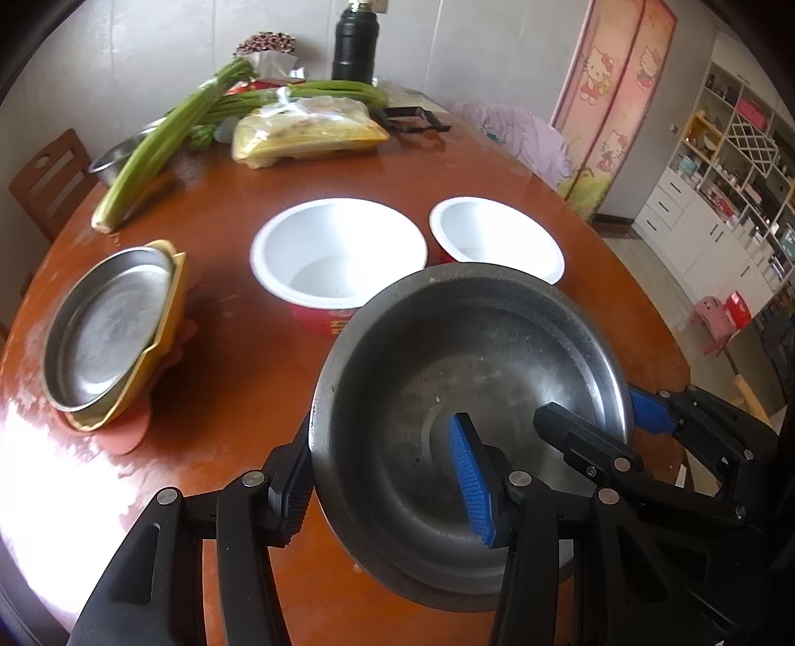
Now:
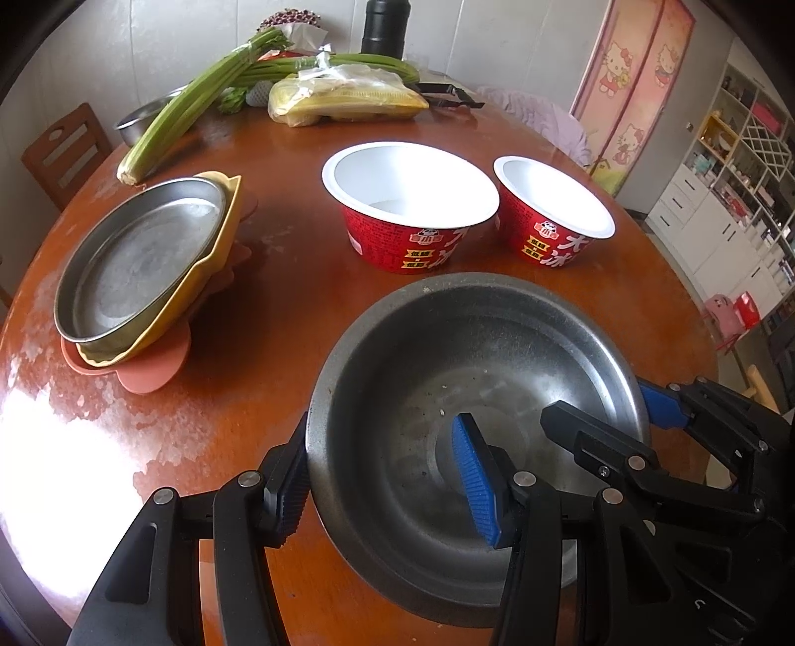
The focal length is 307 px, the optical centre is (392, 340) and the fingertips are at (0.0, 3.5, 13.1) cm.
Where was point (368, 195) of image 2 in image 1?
[309, 255]
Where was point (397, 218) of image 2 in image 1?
[316, 298]
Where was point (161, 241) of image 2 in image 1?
[125, 310]
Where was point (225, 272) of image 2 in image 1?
[173, 351]
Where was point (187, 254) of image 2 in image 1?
[145, 327]
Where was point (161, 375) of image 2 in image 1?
[132, 438]
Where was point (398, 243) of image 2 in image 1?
[322, 317]
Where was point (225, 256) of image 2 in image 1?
[170, 339]
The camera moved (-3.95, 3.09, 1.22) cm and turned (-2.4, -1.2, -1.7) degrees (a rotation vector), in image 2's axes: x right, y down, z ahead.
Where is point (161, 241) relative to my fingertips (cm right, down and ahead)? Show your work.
Match in image 1: (125, 310)
Lens distortion: too large to triangulate
Depth by eye ≈ 15.6 cm
Right of the camera ≈ -15.6 cm
Down from the camera ≈ -6.6 cm
Offset = (right, down, depth) − fingertips = (-15.6, -6.6, 15.6) − (0.0, 3.5, 13.1) = (-15.6, -10.1, 2.5) cm
Would the fingertips close on that exact spot? no
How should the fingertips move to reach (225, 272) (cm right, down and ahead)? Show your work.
Match in image 1: (173, 351)
Lens distortion: too large to triangulate
Depth by eye ≈ 14.1 cm
Right of the camera ≈ -8.8 cm
Down from the camera ≈ -3.6 cm
Offset = (right, down, depth) − fingertips = (-8.8, -3.6, 14.1) − (0.0, 3.5, 13.1) = (-8.8, -7.1, 1.0) cm
Would the fingertips close on that exact spot? no
